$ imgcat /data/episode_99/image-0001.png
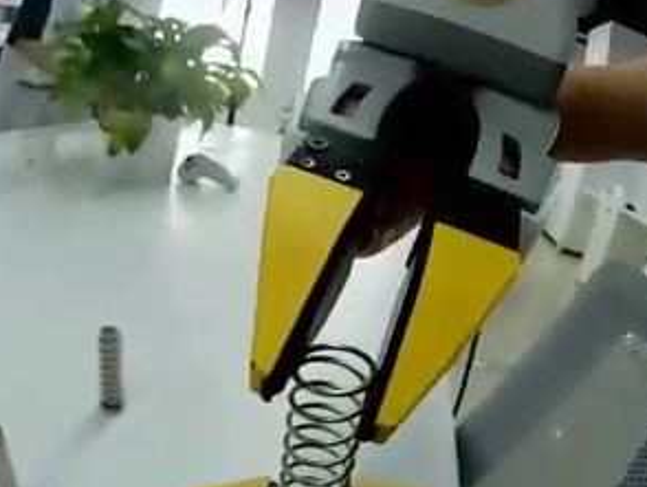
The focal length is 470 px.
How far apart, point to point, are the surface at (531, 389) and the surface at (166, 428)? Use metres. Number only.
0.240
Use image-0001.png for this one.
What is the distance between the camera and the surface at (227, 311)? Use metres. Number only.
0.413
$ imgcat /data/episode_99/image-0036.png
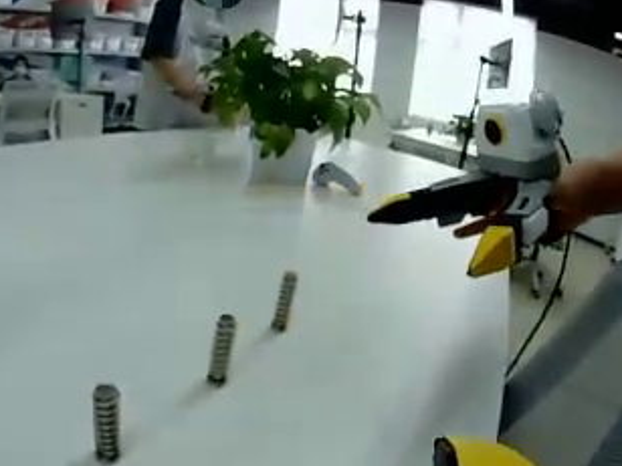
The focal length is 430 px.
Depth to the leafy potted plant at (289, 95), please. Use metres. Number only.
0.874
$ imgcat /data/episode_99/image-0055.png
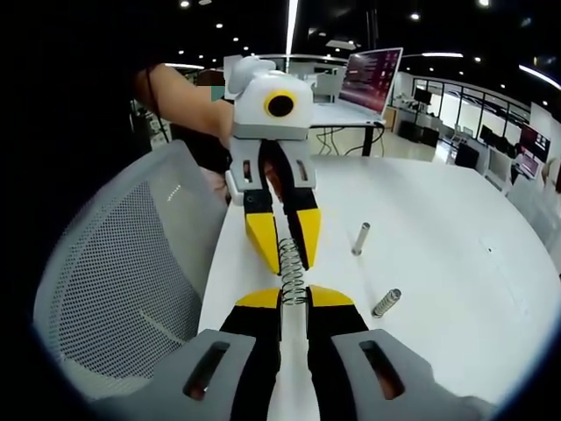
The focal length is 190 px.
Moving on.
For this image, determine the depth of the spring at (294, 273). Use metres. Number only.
0.131
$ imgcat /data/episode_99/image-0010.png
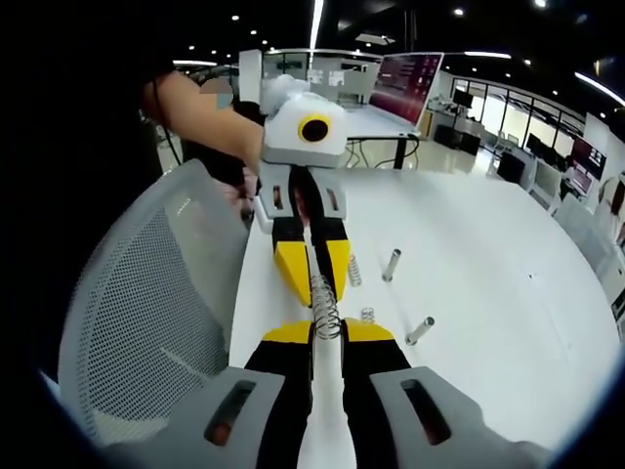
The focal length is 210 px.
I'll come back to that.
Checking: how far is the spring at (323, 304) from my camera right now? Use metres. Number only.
0.132
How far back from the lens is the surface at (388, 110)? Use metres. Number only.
0.552
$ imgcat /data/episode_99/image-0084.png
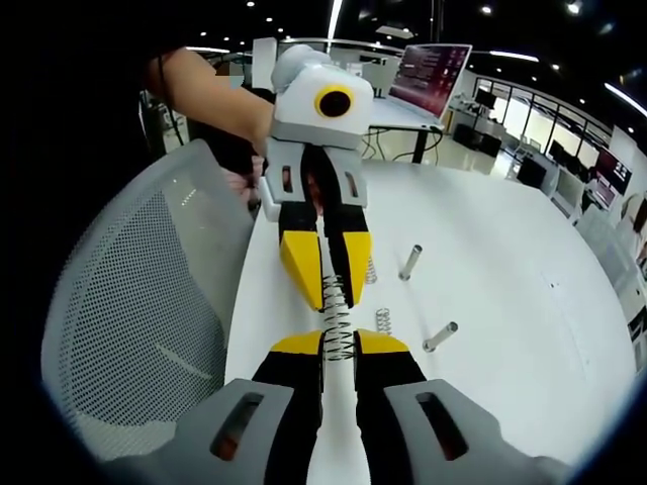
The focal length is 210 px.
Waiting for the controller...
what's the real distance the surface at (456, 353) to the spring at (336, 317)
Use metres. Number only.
0.191
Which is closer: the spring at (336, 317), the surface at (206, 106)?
spring at (336, 317)
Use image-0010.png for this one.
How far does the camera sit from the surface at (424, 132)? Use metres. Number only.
4.119
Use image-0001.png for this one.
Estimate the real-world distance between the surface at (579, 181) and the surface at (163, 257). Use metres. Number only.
4.920
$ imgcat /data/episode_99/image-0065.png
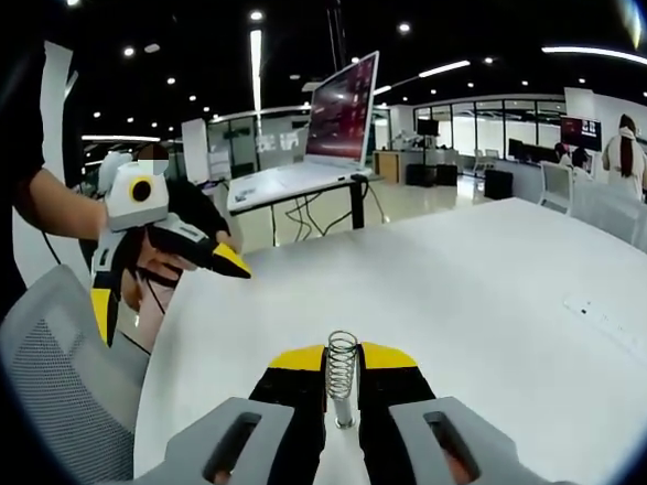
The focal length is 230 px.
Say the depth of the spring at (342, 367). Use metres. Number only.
0.120
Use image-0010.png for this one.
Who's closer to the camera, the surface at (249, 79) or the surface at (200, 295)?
surface at (200, 295)
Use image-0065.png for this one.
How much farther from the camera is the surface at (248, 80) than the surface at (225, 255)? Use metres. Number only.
3.624
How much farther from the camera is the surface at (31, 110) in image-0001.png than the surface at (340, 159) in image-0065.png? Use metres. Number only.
0.753
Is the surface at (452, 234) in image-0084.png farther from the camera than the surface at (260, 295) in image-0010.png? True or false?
true
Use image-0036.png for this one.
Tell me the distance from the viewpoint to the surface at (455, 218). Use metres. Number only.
0.382
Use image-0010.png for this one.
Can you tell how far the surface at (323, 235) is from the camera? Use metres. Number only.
0.166
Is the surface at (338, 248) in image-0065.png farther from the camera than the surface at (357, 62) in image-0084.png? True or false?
false
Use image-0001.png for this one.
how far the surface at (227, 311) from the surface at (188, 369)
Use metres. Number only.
0.099
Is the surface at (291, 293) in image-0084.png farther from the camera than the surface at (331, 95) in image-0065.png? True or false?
false
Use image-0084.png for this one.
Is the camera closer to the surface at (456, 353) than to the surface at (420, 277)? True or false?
true
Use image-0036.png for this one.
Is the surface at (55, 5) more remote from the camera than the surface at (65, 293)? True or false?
true
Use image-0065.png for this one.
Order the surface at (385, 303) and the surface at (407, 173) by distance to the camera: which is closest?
surface at (385, 303)
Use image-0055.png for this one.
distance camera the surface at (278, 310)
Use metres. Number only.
0.081
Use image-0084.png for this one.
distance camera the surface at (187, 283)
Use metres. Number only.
0.200
